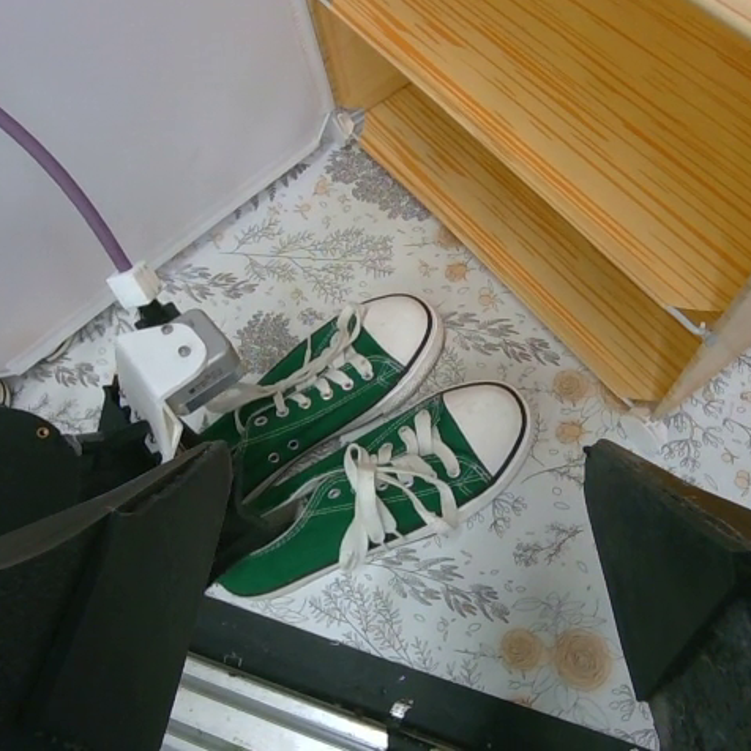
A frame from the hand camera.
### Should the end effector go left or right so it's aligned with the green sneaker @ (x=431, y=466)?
right

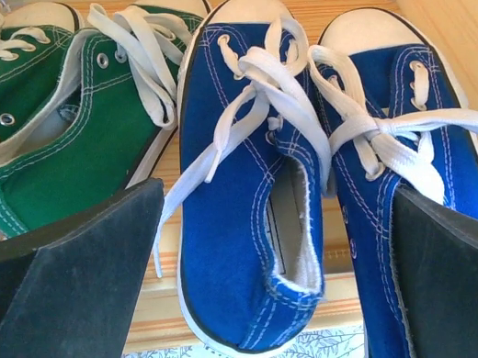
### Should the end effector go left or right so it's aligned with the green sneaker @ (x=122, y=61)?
left

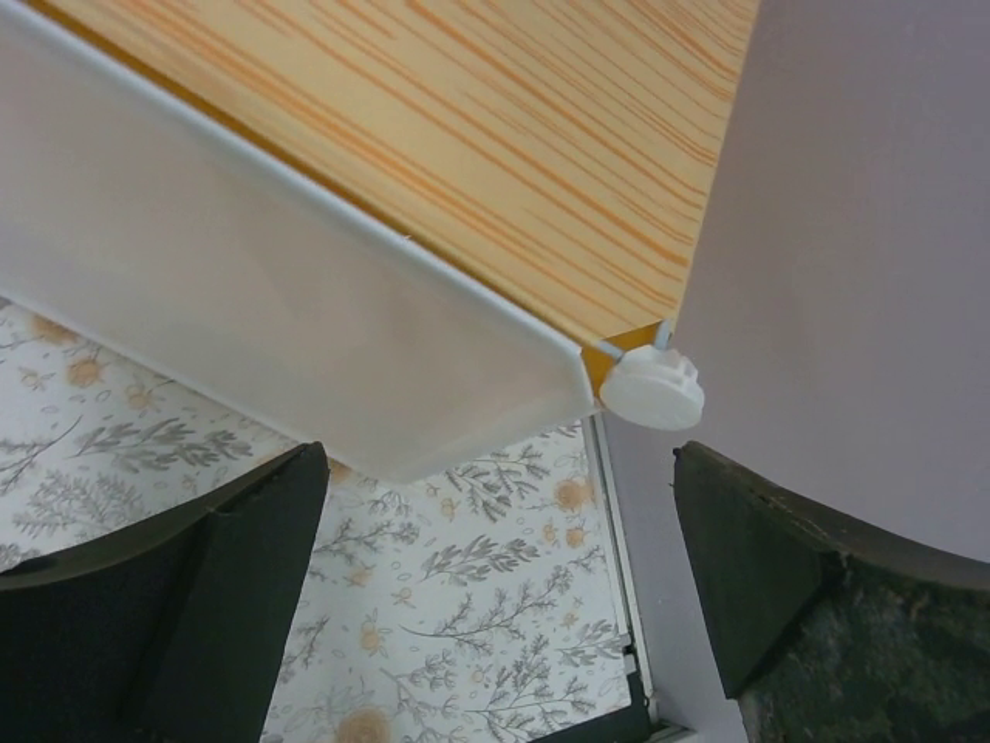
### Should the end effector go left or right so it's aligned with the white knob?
right

